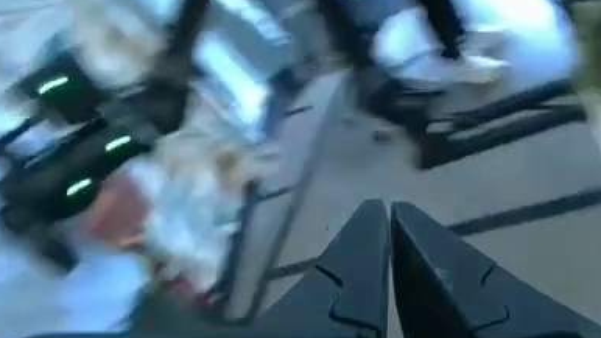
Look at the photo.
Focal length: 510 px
d_depth(the spot at <235, 172>, the spot at <81, 42>) (meters):
0.43
d_depth(the spot at <550, 240>, the spot at <550, 307>) (meters):
0.44
d_depth(the spot at <351, 207>, the spot at <376, 220>) (meters):
2.21
the spot at <189, 281> distance from lens (meters):
2.26
